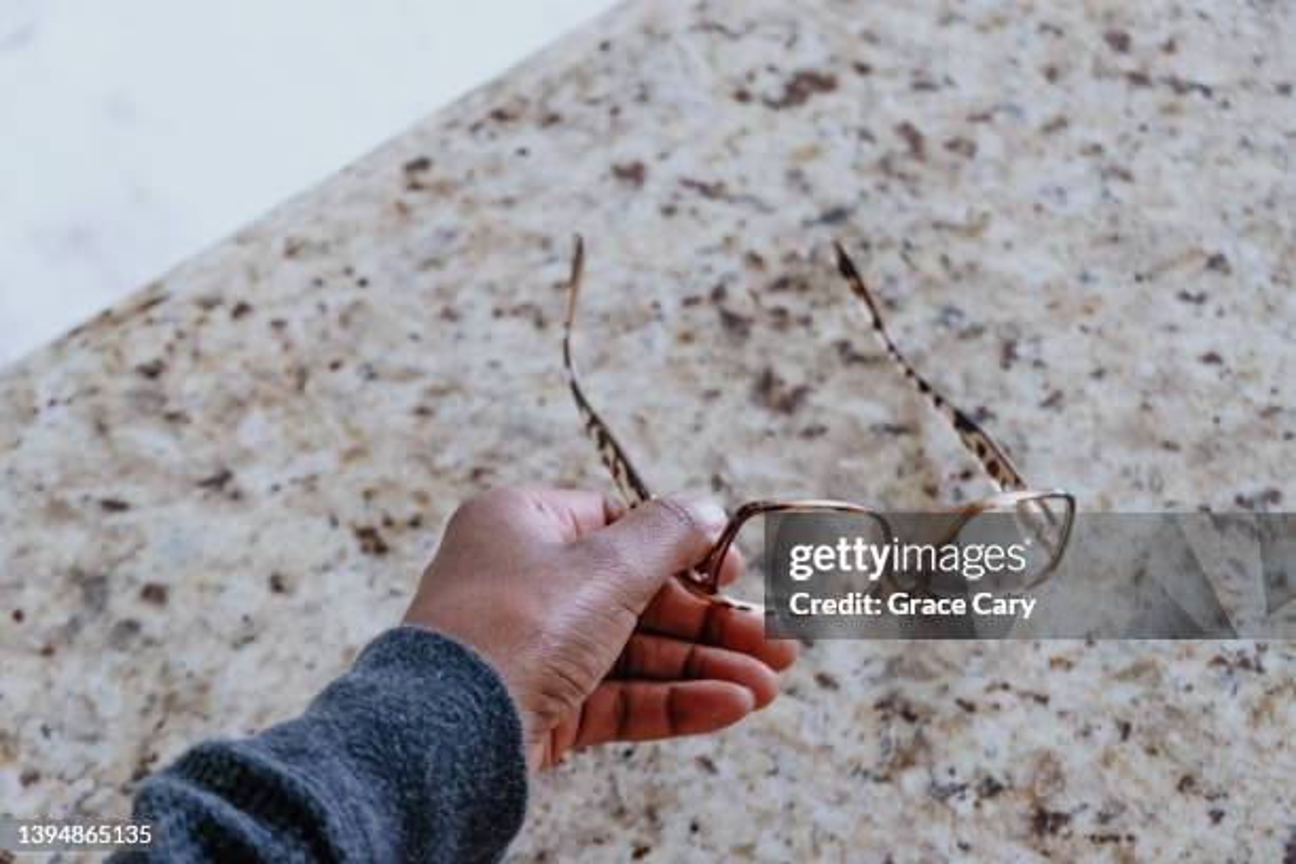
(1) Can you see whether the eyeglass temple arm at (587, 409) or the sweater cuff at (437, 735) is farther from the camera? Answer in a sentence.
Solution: That would be the eyeglass temple arm.
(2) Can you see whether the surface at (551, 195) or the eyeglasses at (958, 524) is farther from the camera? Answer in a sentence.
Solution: That would be the surface at (551, 195).
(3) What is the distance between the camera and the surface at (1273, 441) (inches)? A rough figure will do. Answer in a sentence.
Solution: It's 34 inches away.
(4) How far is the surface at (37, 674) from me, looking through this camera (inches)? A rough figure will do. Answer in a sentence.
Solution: The camera is 32 inches from the surface at (37, 674).
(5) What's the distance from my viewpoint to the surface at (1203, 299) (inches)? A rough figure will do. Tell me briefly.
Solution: Maybe 36 inches.
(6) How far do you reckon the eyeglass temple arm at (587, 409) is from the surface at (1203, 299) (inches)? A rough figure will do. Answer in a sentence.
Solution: My estimate is 10 inches.
